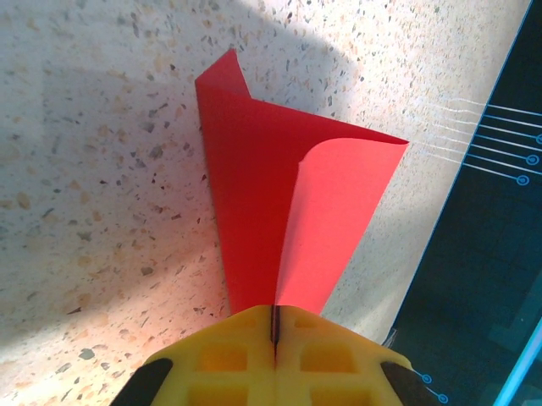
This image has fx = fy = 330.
lens-to-red sheet at x=279, y=186 distance - 77 mm
more distant of the speckled table at x=102, y=169 / pixel x=493, y=117 - pixel x=493, y=117
shallower of pixel x=235, y=249 and pixel x=301, y=356 - pixel x=301, y=356
camera range to pixel x=258, y=222 - 87 mm
pixel x=322, y=170 z distance from camera - 99 mm
pixel x=204, y=111 depth from viewpoint - 87 mm
pixel x=204, y=111–the speckled table at x=102, y=169 distance - 30 mm
pixel x=31, y=360 z-depth - 77 mm
